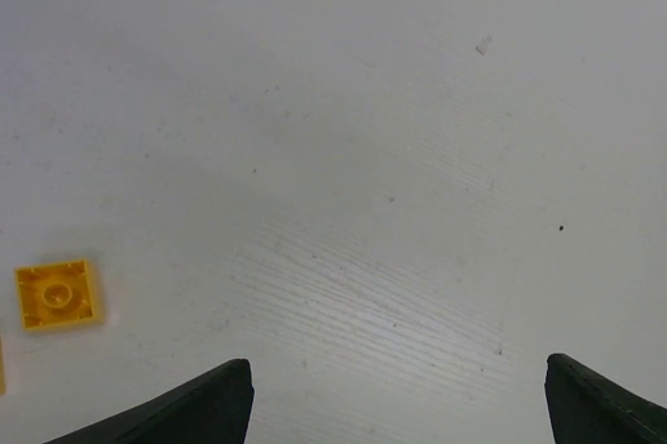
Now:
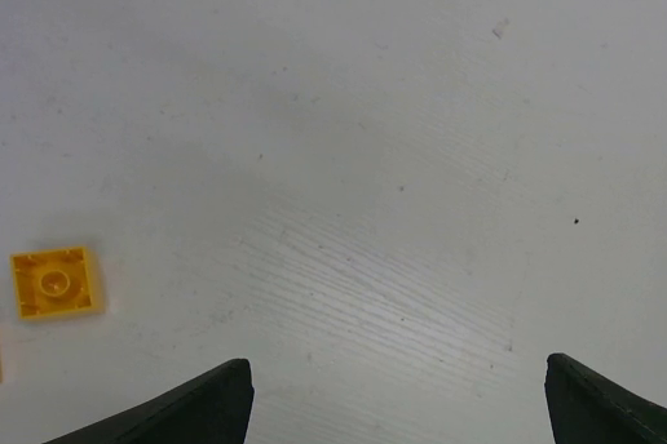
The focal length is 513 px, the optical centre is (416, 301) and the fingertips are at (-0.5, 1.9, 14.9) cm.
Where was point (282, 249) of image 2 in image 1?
[277, 260]
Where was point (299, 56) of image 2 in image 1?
[290, 74]
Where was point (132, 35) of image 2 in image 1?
[129, 58]
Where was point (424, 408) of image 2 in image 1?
[417, 412]
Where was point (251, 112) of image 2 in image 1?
[244, 129]
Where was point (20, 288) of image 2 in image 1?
[23, 300]
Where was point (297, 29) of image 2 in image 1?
[288, 49]
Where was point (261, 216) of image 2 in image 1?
[256, 228]
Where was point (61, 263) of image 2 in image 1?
[63, 276]
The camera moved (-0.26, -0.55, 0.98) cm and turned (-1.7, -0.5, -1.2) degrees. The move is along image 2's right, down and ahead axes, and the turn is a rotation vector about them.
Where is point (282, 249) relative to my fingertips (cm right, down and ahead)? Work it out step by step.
Match in image 1: (277, 260)
Lens distortion: small
Without the rotation = (277, 260) rotated by (1.7, 0.5, 1.2) degrees = (282, 242)
Disparity in y = 242 - 249 = -7 px, too small to triangulate
Estimated depth ≈ 29.8 cm
Right of the camera = (x - centre x) * depth / focal length = (282 - 416) * 29.8 / 513 = -7.8 cm
Down from the camera = (y - centre y) * depth / focal length = (249 - 301) * 29.8 / 513 = -3.0 cm
Offset = (right, down, depth) - fingertips = (-7.8, -3.0, 29.8) - (-0.5, 1.9, 14.9) = (-7.3, -4.9, 14.9) cm
If I closed now, would that point be between the fingertips? no
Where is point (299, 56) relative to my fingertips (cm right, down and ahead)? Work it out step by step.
Match in image 1: (290, 74)
Lens distortion: small
Without the rotation = (290, 74) rotated by (1.7, 0.5, 1.2) degrees = (298, 53)
Disparity in y = 53 - 56 = -3 px, too small to triangulate
Estimated depth ≈ 31.6 cm
Right of the camera ≈ -7.3 cm
Down from the camera ≈ -15.3 cm
Offset = (right, down, depth) - fingertips = (-7.3, -15.3, 31.6) - (-0.5, 1.9, 14.9) = (-6.8, -17.2, 16.7) cm
If I closed now, would that point be between the fingertips? no
